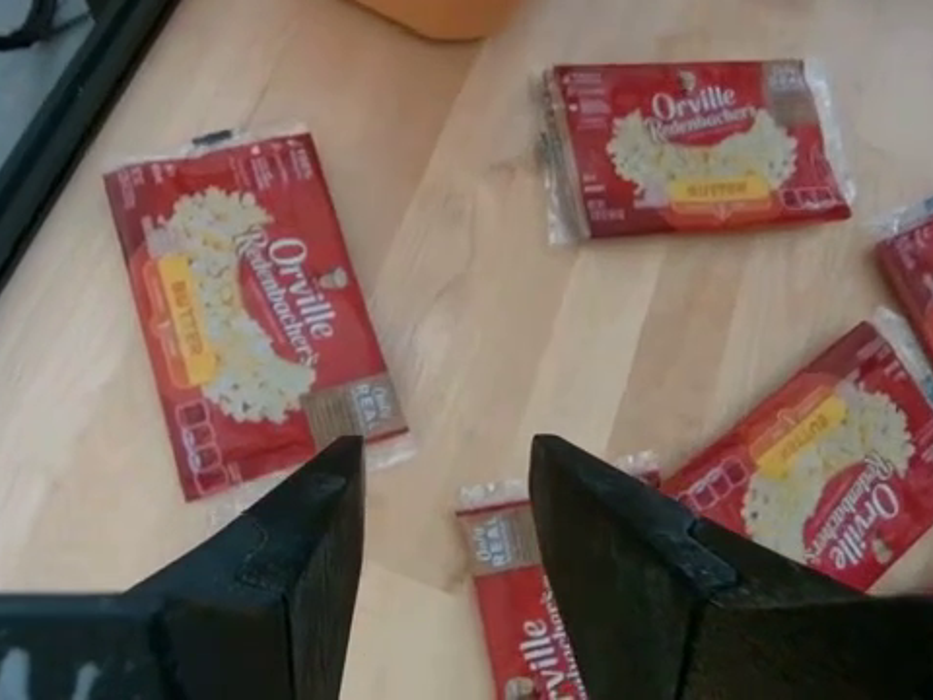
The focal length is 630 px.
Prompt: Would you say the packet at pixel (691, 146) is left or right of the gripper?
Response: right

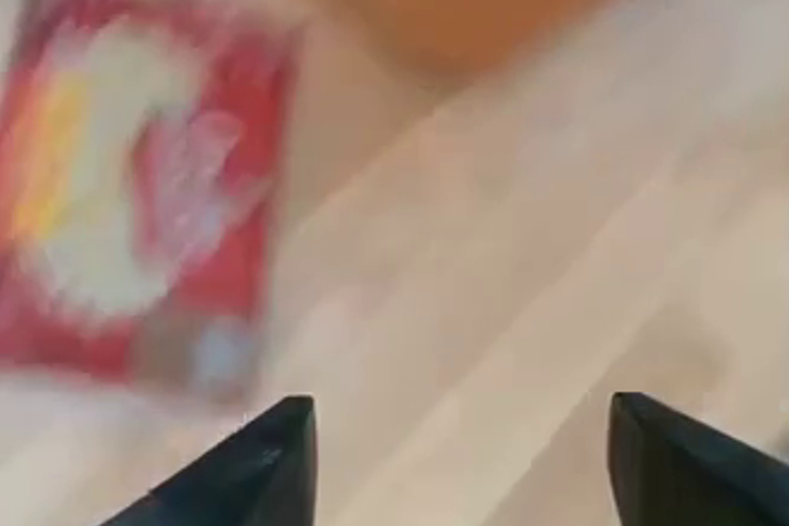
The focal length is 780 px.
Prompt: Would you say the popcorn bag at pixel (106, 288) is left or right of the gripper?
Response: left

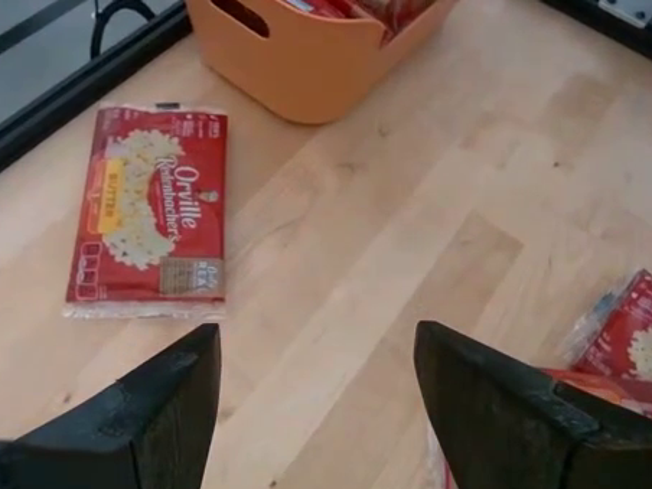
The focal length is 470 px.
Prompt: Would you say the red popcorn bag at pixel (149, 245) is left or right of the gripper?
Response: left

